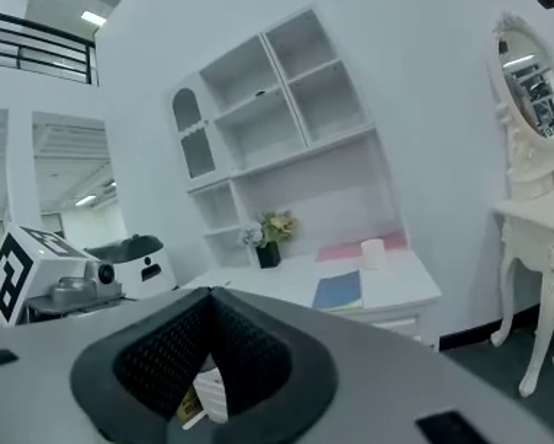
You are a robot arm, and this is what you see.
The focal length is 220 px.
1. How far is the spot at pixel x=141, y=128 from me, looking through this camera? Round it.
149 centimetres
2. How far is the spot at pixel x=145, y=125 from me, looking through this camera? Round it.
147 centimetres
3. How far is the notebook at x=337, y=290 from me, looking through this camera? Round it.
75 centimetres
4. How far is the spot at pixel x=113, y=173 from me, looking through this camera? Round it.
173 centimetres
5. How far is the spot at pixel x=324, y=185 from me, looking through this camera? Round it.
119 centimetres
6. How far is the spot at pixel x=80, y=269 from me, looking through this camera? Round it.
13 centimetres
